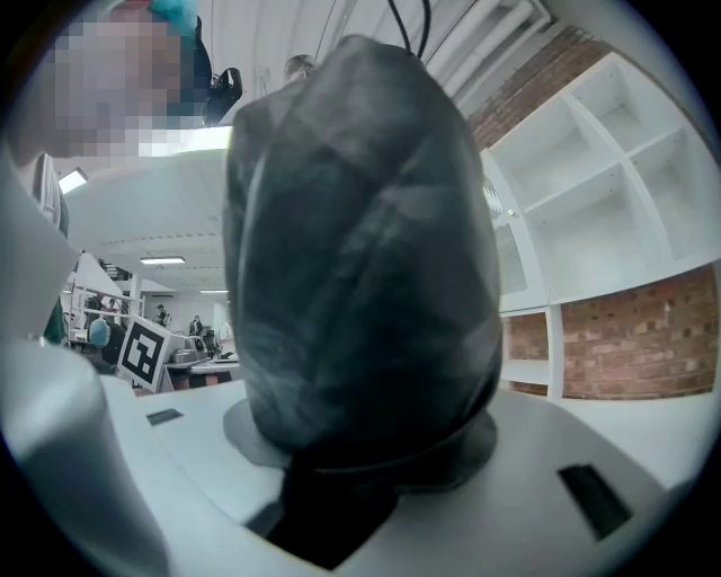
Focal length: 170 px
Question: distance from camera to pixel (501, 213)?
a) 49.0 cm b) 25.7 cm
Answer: a)

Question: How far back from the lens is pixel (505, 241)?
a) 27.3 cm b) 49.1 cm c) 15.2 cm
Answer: b)

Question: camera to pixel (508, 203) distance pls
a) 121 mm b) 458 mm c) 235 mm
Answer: b)

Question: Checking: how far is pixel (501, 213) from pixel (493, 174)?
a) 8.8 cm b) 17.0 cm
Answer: b)

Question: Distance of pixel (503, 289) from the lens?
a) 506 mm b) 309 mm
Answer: a)

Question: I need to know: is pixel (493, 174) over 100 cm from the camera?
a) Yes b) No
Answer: b)

